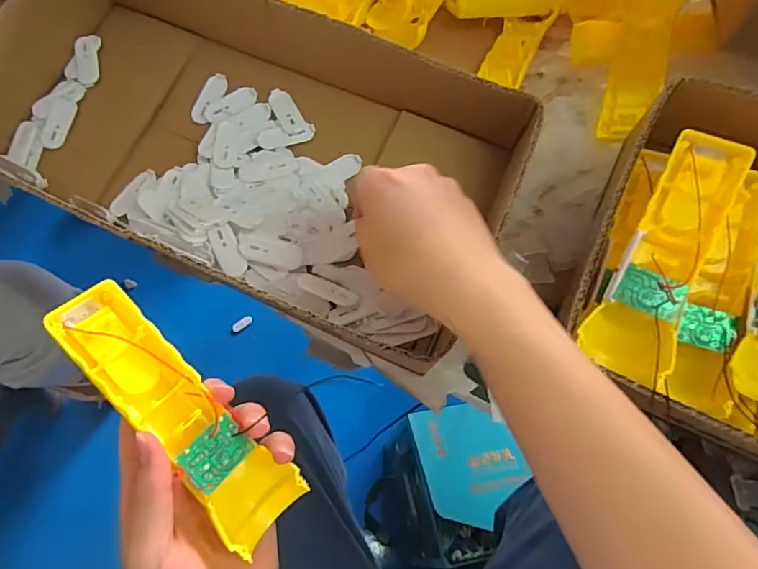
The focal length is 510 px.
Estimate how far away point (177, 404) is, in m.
0.261
